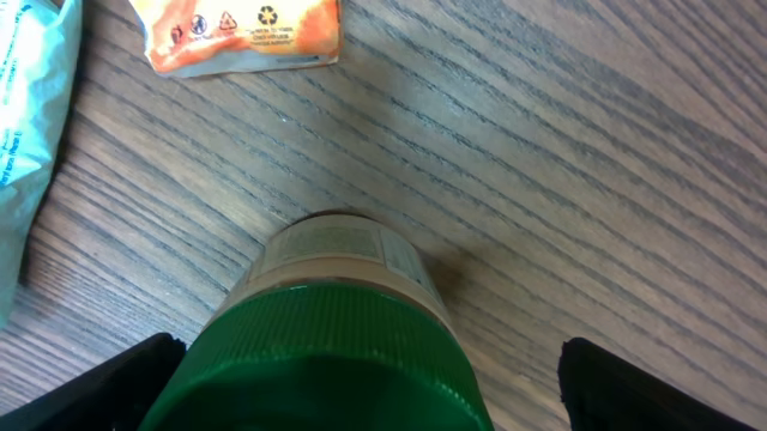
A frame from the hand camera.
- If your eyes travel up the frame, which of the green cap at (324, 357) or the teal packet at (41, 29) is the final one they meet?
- the teal packet
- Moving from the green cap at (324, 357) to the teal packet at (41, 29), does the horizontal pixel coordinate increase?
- no
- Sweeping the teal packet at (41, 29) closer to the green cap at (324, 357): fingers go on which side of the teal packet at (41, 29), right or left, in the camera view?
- left
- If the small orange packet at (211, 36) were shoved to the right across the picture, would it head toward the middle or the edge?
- the middle
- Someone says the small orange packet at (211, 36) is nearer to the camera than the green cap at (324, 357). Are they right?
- no
